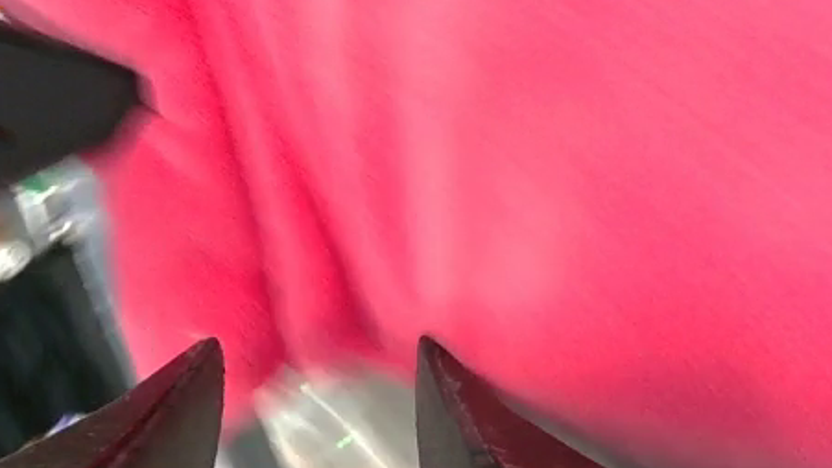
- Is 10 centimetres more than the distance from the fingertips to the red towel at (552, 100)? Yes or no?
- Yes.
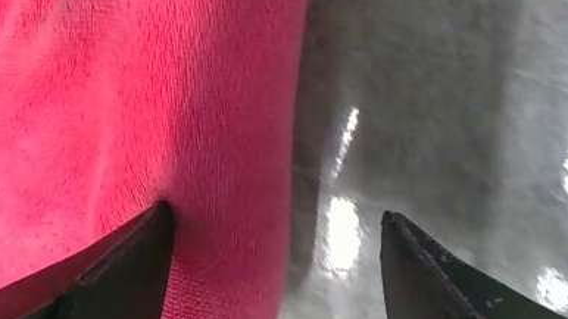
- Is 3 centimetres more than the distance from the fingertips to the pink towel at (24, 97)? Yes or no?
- No.
